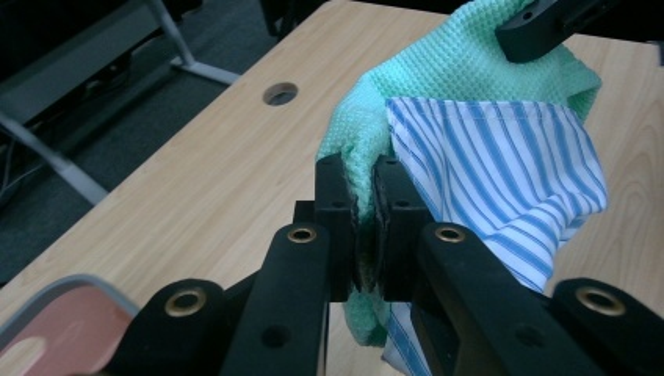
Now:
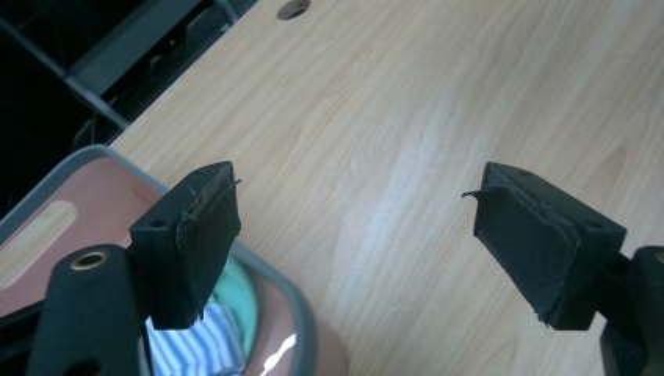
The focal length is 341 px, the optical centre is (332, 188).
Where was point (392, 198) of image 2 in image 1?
hidden
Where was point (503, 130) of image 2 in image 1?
hidden
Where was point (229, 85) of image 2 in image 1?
[214, 173]
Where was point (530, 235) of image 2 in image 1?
on the gripper
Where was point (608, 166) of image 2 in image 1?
hidden
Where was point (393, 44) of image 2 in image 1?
hidden
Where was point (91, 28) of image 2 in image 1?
[18, 48]
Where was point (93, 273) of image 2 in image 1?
on the gripper
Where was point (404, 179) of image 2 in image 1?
hidden
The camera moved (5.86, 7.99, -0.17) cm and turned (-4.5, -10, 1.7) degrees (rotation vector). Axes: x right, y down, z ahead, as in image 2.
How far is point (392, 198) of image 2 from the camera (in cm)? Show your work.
In image 1: hidden, so can't triangulate
Depth: about 25.6 cm
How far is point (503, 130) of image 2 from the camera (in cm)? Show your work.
In image 1: hidden, so can't triangulate
Depth: about 25.4 cm
